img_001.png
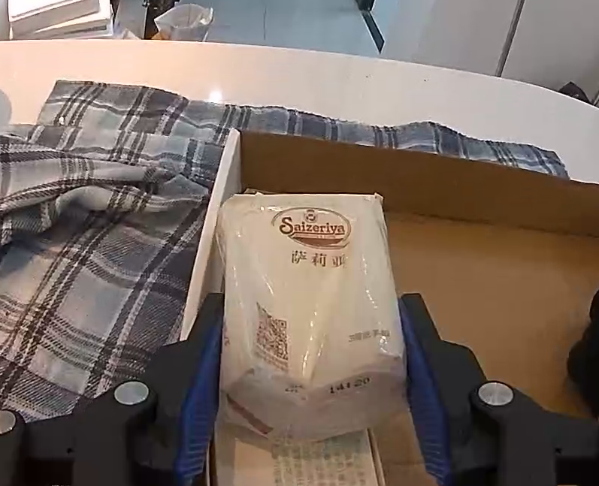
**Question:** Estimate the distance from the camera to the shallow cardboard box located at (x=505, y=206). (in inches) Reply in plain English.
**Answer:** The range from the camera to the shallow cardboard box located at (x=505, y=206) is 9.0 inches.

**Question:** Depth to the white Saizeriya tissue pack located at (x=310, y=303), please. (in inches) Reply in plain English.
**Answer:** The camera sees the white Saizeriya tissue pack located at (x=310, y=303) at a depth of 4.4 inches.

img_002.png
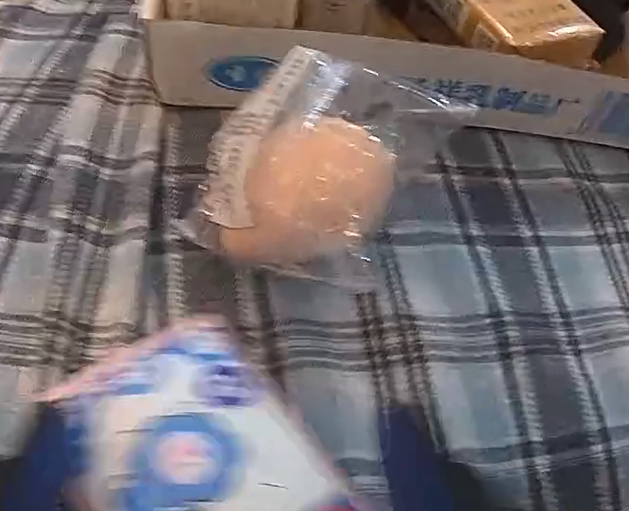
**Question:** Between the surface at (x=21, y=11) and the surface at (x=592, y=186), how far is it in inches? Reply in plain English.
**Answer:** The vector from the surface at (x=592, y=186) to the surface at (x=21, y=11) has a length of 10.4 inches.

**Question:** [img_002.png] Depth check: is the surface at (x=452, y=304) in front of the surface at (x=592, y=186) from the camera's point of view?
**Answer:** yes

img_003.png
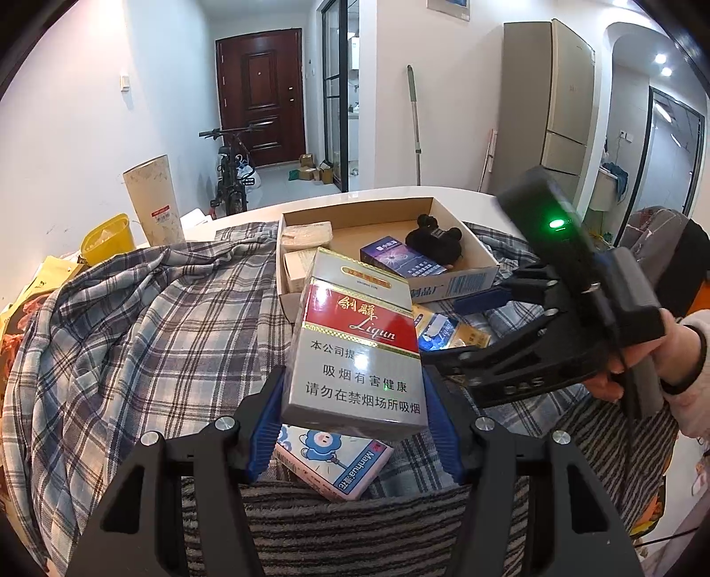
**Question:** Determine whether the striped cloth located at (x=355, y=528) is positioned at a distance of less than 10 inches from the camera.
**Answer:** yes

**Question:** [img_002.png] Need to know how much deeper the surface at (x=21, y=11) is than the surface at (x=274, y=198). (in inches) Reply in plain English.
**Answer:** The additional distance from the camera to the surface at (x=21, y=11), beyond the surface at (x=274, y=198), is 3.4 inches.

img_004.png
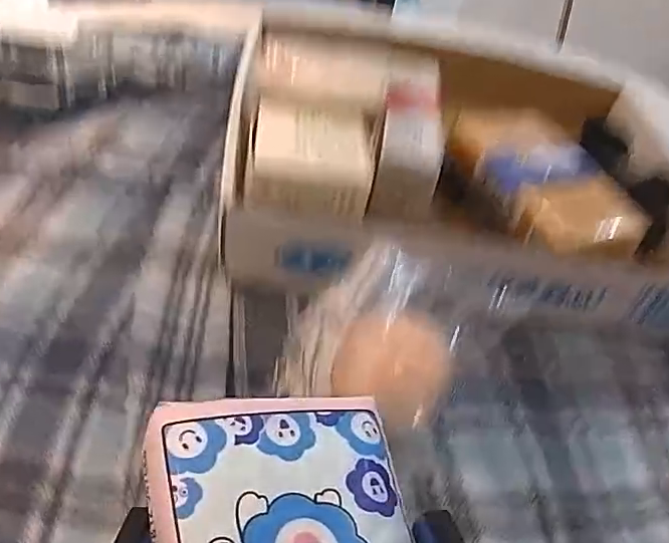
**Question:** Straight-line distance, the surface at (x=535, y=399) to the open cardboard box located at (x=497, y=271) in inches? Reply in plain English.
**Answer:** Straight-line distance, the surface at (x=535, y=399) to the open cardboard box located at (x=497, y=271): 2.0 inches.

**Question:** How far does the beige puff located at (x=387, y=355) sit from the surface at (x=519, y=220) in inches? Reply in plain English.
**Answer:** From the surface at (x=519, y=220) to the beige puff located at (x=387, y=355) it is 4.2 inches.

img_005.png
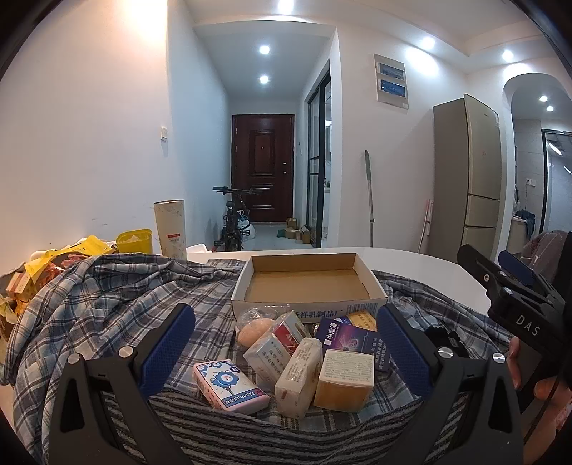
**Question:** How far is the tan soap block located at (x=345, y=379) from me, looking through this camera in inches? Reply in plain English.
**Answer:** Along the camera's viewing axis, the tan soap block located at (x=345, y=379) is 6.4 inches out.

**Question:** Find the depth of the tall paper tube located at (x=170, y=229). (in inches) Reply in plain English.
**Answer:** The estimated depth of the tall paper tube located at (x=170, y=229) from the camera is 19.1 inches.

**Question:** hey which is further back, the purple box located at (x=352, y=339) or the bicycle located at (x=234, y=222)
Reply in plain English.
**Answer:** Given the purple box located at (x=352, y=339) and the bicycle located at (x=234, y=222), the farther one from the lens is the bicycle.

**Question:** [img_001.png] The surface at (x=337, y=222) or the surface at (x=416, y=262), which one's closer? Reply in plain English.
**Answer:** Weighing the surface at (x=416, y=262) against the surface at (x=337, y=222) for camera distance, the nearer is the surface at (x=337, y=222).

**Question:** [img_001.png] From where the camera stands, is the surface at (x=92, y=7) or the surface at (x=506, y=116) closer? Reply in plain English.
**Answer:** Comparing how far the surface at (x=92, y=7) and the surface at (x=506, y=116) are from the camera, the nearer is the surface at (x=506, y=116).

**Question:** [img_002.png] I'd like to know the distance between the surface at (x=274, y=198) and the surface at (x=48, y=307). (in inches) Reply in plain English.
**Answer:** A string stretched from the surface at (x=274, y=198) to the surface at (x=48, y=307) would measure 2.8 inches.

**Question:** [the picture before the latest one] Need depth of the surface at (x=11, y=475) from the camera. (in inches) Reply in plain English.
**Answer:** In camera coordinates, the surface at (x=11, y=475) has a depth of 6.4 inches.

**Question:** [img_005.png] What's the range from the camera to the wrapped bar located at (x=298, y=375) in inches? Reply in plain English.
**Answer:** Looking through the camera, the wrapped bar located at (x=298, y=375) is about 6.6 inches away.

